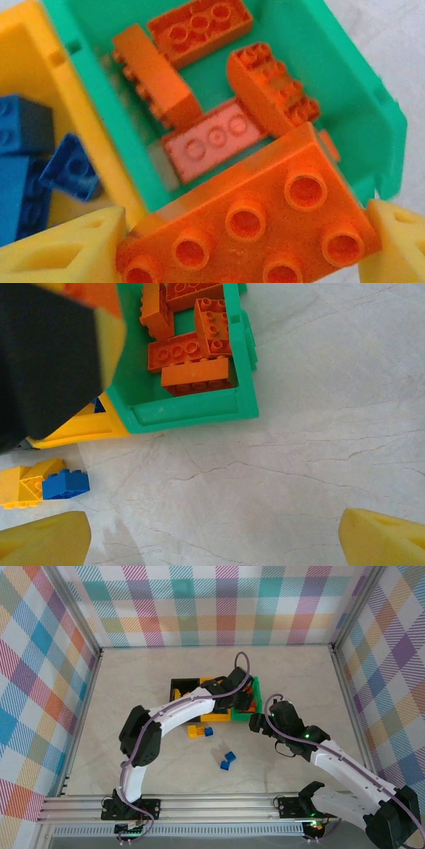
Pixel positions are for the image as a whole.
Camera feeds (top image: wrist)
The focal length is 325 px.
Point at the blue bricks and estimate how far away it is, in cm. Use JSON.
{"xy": [16, 139], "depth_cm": 17.5}
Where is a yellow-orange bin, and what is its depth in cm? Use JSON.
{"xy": [20, 44], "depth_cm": 16.1}
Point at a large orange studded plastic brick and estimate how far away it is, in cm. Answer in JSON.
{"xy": [254, 230], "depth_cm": 7.5}
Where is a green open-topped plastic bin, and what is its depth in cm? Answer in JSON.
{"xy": [332, 57], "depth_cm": 16.1}
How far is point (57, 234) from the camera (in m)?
0.073
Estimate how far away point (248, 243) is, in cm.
7.7
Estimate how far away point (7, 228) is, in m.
0.171
